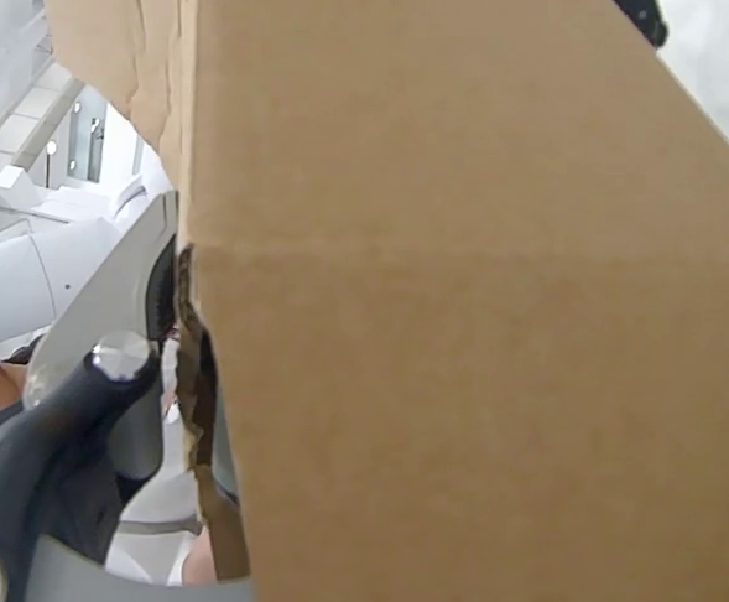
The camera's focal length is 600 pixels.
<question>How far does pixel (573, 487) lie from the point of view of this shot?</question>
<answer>2.7 inches, roughly.</answer>
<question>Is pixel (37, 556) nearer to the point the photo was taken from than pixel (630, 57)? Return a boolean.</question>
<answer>True</answer>
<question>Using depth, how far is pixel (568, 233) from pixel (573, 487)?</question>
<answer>My estimate is 1.1 inches.</answer>
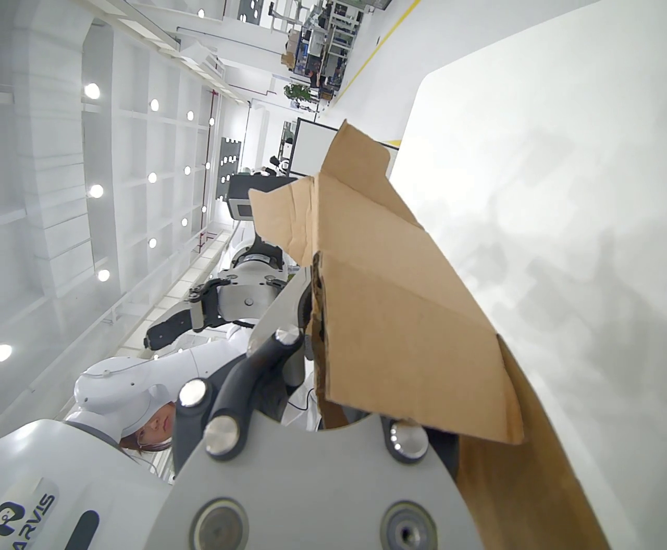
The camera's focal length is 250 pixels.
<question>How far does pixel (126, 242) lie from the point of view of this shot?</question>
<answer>181.7 inches, roughly.</answer>
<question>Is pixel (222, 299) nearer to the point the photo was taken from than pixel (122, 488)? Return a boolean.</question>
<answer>True</answer>
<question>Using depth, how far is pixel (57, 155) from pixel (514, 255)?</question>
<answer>My estimate is 202.7 inches.</answer>
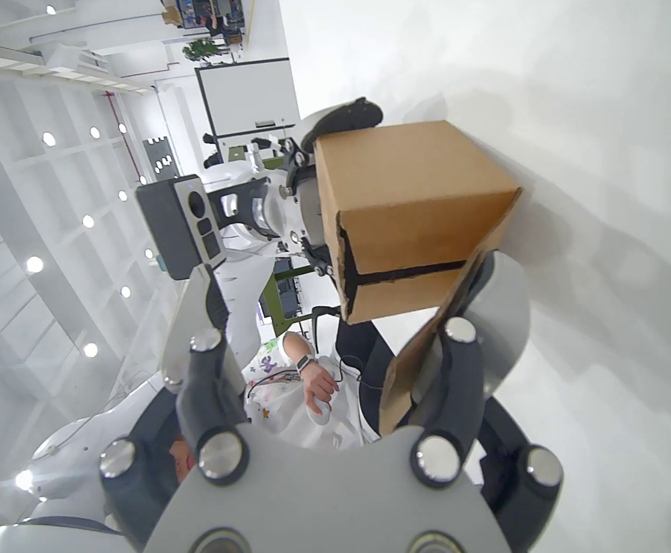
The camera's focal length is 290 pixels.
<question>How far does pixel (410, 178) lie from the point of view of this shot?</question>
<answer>5.0 inches, roughly.</answer>
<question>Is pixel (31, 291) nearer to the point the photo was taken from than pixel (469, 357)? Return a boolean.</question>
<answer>False</answer>
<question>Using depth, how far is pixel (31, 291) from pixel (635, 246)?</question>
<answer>My estimate is 218.2 inches.</answer>
